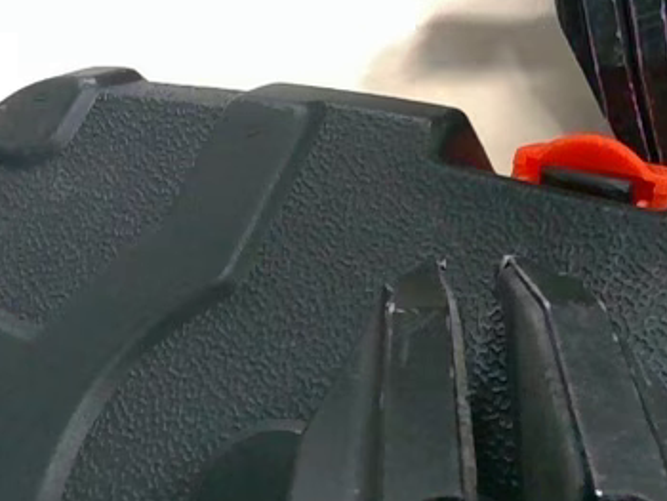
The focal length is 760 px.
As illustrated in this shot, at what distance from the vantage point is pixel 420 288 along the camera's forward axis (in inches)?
3.66

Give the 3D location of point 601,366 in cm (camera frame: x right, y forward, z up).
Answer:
(2.7, 7.3, -1.2)

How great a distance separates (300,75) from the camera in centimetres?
19.0

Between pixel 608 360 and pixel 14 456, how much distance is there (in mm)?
91

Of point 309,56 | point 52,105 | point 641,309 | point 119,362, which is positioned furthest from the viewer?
point 309,56

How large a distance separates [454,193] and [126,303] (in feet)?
0.185

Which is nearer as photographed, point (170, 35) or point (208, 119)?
point (208, 119)

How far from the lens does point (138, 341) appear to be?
0.123 metres

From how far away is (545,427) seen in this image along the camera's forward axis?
70mm

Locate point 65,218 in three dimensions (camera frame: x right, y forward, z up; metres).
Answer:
(-0.048, 0.141, 0.006)

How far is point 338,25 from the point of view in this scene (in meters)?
0.194

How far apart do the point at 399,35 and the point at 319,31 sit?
22 millimetres

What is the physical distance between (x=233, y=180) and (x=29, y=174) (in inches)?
1.73

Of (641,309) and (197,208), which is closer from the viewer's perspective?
(641,309)

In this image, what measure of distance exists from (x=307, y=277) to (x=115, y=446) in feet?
0.124

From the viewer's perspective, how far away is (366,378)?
0.240 ft

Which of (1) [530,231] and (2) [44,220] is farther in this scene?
(2) [44,220]

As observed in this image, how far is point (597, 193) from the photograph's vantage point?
119mm

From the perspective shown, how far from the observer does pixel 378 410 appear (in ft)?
0.225

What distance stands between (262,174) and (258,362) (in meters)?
0.034

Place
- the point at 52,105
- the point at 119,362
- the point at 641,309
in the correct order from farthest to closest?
the point at 52,105
the point at 119,362
the point at 641,309

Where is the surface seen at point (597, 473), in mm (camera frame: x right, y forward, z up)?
(22, 60, -18)

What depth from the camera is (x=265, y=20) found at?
201 millimetres
